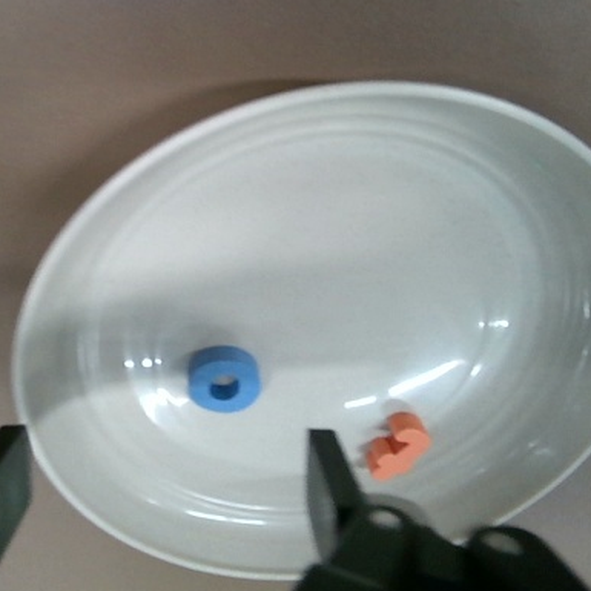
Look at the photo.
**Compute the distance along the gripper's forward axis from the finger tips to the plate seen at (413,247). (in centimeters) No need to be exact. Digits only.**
3

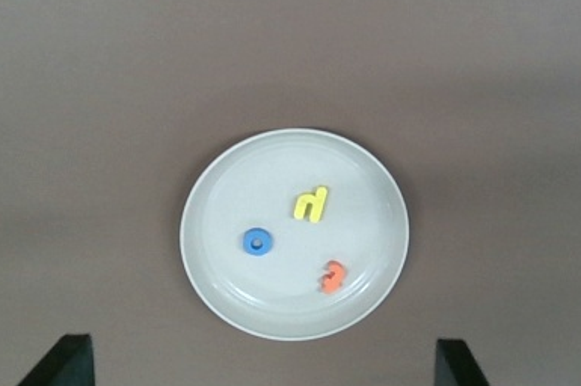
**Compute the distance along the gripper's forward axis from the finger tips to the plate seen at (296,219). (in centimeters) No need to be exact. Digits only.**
36

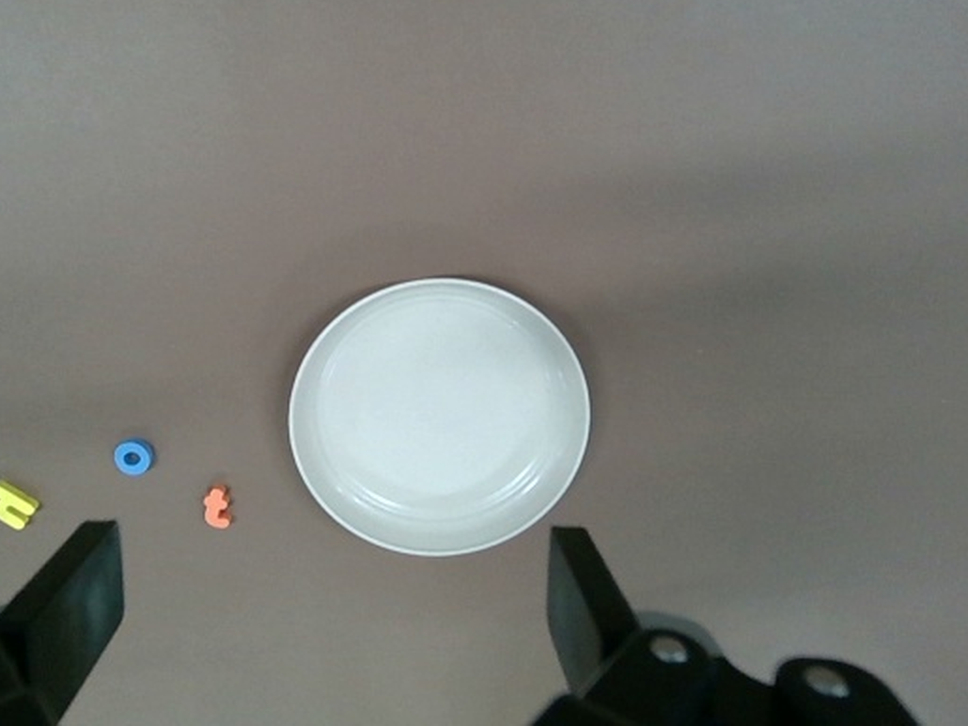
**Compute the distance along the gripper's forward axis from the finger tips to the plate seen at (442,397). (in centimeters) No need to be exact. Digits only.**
33

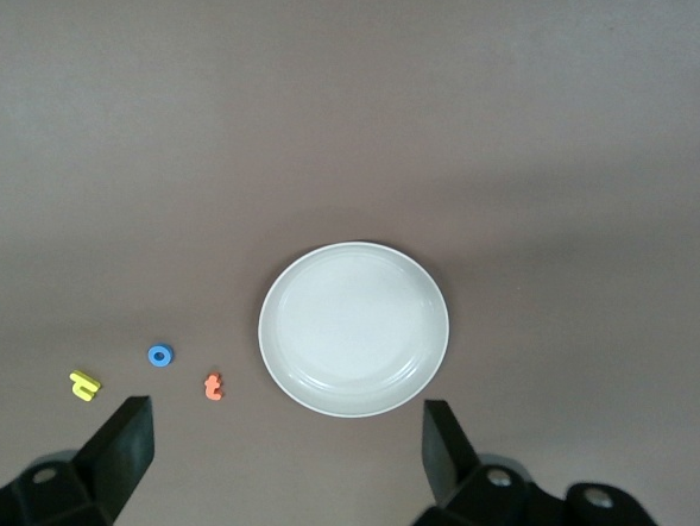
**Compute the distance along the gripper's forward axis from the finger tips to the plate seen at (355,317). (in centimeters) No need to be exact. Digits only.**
33

